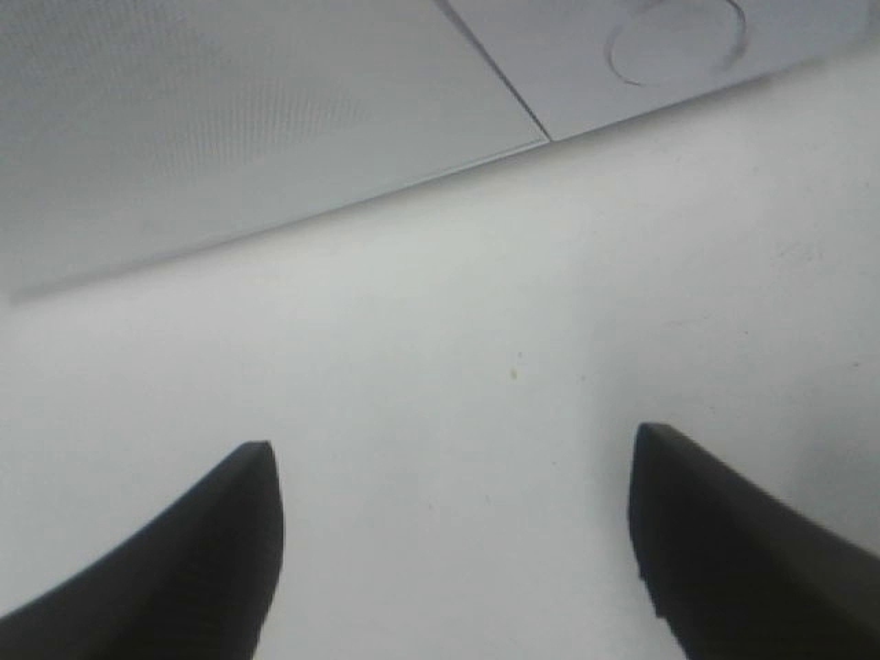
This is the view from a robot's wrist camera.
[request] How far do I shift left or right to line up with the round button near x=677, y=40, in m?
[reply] About 0.06 metres to the right.
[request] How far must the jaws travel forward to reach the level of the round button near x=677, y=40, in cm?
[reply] 9 centimetres or so.
